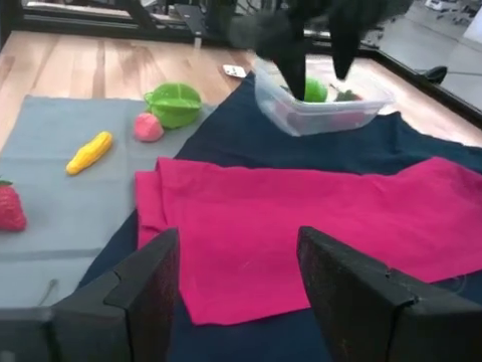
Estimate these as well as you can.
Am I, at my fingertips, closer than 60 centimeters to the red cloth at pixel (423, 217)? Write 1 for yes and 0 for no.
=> 1
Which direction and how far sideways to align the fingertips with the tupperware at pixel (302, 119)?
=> 9.7 centimeters right
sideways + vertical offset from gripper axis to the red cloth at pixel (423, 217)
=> 18.6 centimeters right, 7.8 centimeters down
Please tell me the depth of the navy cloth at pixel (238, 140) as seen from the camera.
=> 37.0 centimeters
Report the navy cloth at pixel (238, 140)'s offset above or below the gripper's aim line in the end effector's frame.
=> 2.8 centimeters down
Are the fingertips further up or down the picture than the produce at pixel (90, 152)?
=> down
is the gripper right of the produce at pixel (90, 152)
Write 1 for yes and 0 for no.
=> 1
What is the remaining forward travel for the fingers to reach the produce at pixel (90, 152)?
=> 19.8 centimeters
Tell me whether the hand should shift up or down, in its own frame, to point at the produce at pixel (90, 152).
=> down
